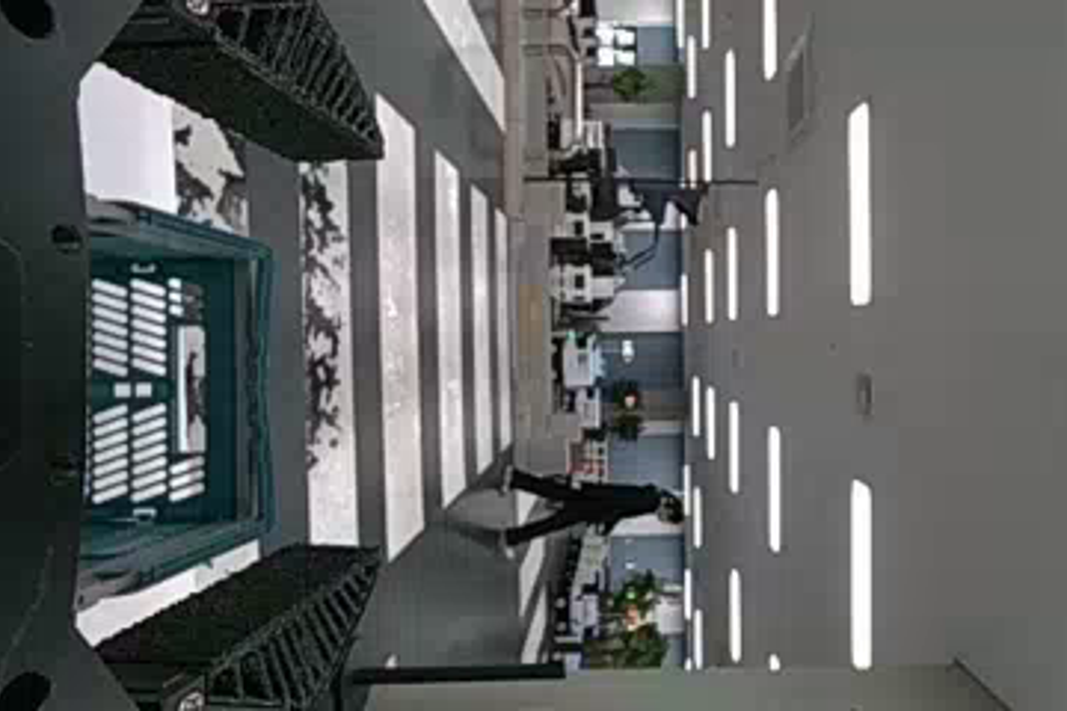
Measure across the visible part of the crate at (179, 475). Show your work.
Real span ≈ 20.5 cm
Edge pixels: (174, 573), (185, 220)
Apparent span = √((185 − 174)² + (573 − 220)²) = 353 px
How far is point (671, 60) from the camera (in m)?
12.834
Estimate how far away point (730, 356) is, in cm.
897.5
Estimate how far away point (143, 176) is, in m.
0.550
